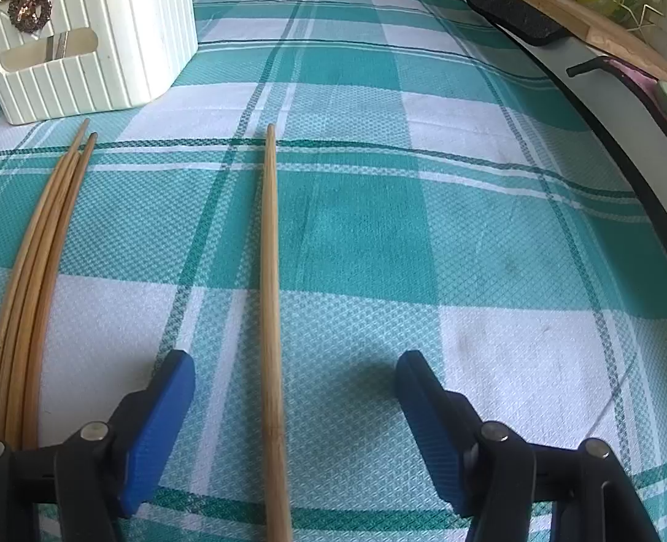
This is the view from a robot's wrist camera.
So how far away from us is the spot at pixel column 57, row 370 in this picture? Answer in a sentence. From where the picture was taken, the spot at pixel column 57, row 370 is about 108 millimetres away.
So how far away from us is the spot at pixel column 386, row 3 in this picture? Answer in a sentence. From where the picture was taken, the spot at pixel column 386, row 3 is about 408 millimetres away.
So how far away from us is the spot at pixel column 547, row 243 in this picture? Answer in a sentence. From where the picture was taken, the spot at pixel column 547, row 243 is about 163 millimetres away.
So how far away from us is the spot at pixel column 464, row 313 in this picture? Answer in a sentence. From where the picture was taken, the spot at pixel column 464, row 313 is about 137 millimetres away.
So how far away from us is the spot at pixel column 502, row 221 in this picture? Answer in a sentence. From where the picture was taken, the spot at pixel column 502, row 221 is about 169 millimetres away.
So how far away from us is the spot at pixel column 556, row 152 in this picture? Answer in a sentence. From where the picture was taken, the spot at pixel column 556, row 152 is about 217 millimetres away.
